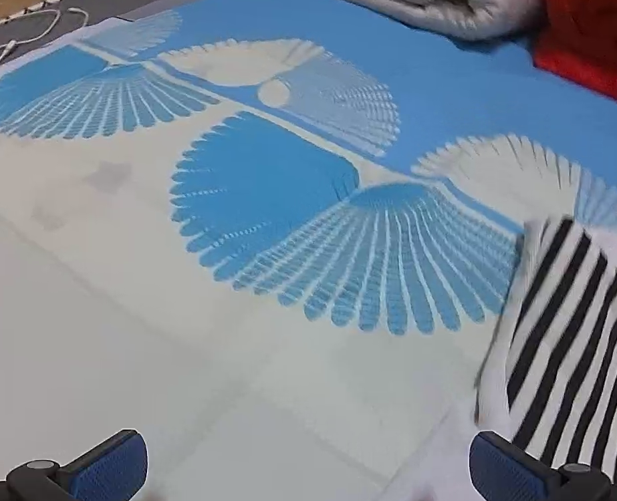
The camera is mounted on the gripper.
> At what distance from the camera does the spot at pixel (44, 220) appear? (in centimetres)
30.5
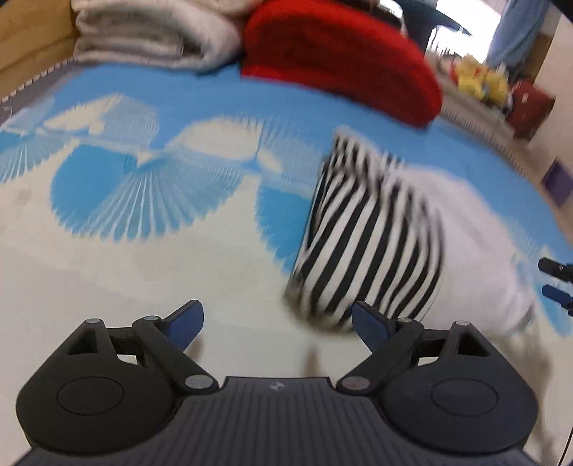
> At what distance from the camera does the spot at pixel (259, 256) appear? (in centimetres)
27.4
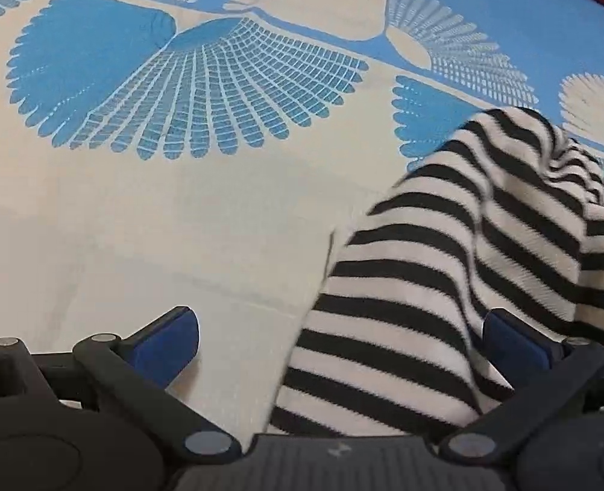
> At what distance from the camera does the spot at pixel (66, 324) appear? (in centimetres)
18.2
